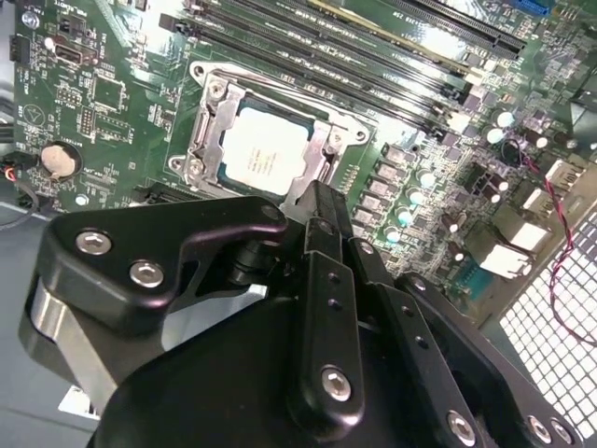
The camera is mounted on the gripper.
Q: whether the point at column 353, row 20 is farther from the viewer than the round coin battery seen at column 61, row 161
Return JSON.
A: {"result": false}
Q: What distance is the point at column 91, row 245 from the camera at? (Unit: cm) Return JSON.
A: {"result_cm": 6.9}
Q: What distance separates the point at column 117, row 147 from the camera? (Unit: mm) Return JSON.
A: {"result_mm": 221}
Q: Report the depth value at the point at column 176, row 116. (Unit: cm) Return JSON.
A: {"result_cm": 21.0}
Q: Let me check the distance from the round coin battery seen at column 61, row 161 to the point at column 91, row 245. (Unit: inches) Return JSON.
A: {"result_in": 7.3}
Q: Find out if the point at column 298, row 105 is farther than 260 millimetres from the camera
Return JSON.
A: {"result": false}
